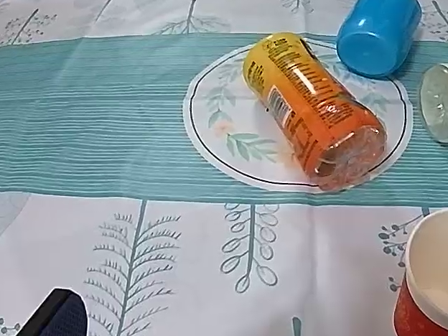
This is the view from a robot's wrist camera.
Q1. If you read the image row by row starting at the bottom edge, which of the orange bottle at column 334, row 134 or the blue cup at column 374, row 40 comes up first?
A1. The orange bottle

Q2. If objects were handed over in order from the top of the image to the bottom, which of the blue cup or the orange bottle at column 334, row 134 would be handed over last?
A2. The orange bottle

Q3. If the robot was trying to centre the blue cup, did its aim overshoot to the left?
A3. Yes

